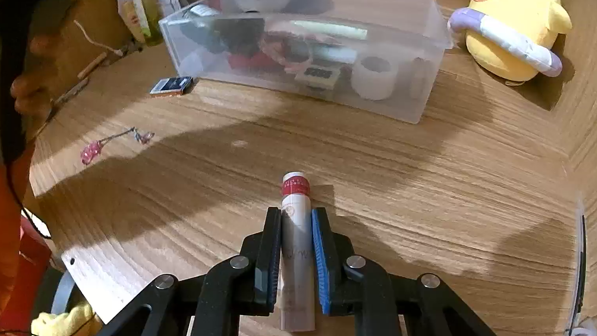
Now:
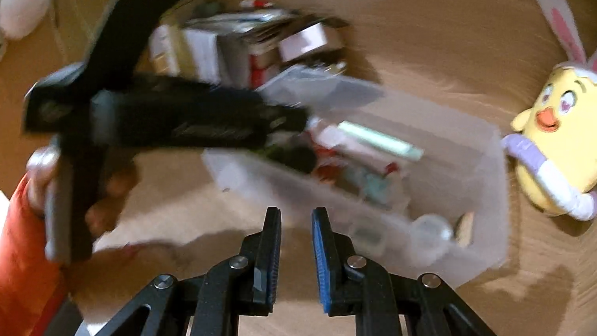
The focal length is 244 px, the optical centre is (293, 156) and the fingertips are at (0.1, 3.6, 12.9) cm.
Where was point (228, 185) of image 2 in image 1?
[190, 73]
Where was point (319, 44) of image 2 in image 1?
out of view
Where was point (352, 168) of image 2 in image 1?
[301, 44]
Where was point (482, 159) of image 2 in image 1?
[426, 29]
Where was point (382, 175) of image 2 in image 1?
[330, 45]
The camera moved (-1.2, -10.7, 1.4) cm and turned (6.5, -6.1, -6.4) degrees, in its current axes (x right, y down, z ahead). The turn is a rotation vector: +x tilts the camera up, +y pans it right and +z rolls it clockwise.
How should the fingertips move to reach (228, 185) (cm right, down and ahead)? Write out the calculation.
Match in image 1: (190, 73)
Lens distortion: too large to triangulate
Estimated depth ≈ 25.0 cm
Right of the camera ≈ -6.9 cm
Down from the camera ≈ 3.1 cm
From the fingertips = (right, down, depth) - fingertips = (-6.9, 3.1, 25.0) - (0.1, 3.6, 12.9) = (-7.0, -0.5, 12.1) cm
If I closed now, would that point be between the fingertips? no
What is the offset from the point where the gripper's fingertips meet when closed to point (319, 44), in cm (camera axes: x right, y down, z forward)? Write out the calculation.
Match in image 1: out of view, so can't triangulate
Estimated depth ≈ 30.9 cm
Right of the camera ≈ 3.5 cm
Down from the camera ≈ -15.3 cm
From the fingertips = (right, down, depth) - fingertips = (3.5, -15.3, 30.9) - (0.1, 3.6, 12.9) = (3.4, -18.9, 18.0) cm
If I closed now, would that point be between the fingertips? no
